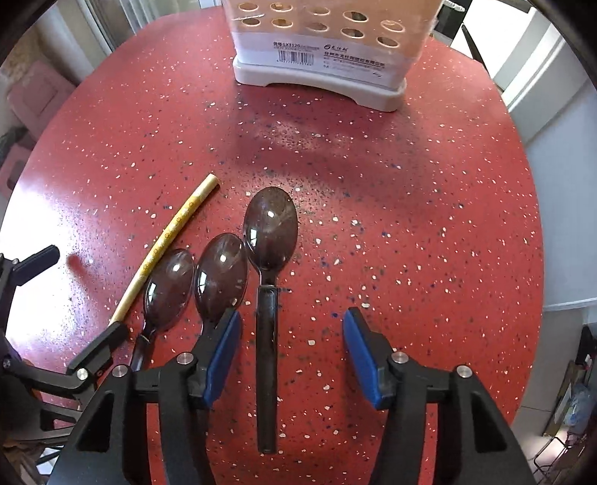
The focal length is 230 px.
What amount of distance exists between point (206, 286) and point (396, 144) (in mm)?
166

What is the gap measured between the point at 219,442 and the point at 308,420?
0.060 meters

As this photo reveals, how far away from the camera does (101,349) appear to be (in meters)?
0.087

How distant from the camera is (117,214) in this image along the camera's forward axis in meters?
0.137

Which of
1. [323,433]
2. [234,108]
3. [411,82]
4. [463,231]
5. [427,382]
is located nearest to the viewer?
[427,382]

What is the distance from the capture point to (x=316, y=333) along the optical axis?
121mm

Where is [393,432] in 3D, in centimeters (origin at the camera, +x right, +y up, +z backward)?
(2.6, -4.9, -4.2)

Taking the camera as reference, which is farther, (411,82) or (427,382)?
(411,82)

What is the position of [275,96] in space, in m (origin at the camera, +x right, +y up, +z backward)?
(-0.018, 0.125, -0.169)

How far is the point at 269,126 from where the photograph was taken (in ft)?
0.520

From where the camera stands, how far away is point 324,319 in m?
0.123

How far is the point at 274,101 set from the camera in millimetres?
167

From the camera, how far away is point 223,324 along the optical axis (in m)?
0.095

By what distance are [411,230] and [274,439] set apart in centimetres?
15.7

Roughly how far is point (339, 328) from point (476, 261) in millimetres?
116

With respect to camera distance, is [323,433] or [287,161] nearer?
[323,433]

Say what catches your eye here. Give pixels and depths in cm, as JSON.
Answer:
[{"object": "red speckled table", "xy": [411, 209], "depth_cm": 14.3}]

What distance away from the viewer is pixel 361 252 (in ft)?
0.440
